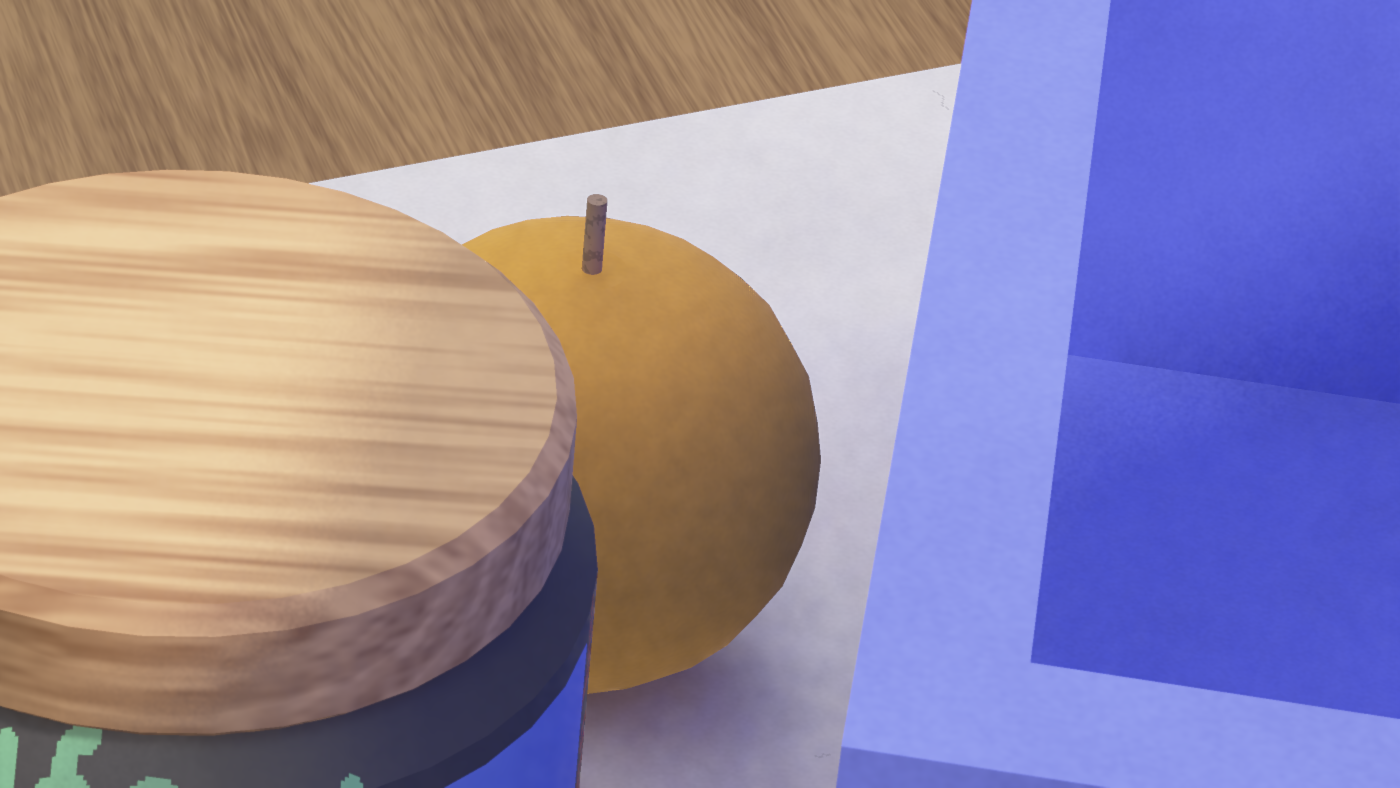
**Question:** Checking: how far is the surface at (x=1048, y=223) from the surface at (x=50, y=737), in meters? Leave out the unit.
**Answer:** 0.108

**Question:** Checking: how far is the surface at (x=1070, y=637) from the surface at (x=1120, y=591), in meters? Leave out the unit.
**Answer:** 0.013

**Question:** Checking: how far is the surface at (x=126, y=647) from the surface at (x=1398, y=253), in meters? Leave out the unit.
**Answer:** 0.265

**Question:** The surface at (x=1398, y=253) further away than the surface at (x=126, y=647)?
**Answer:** Yes

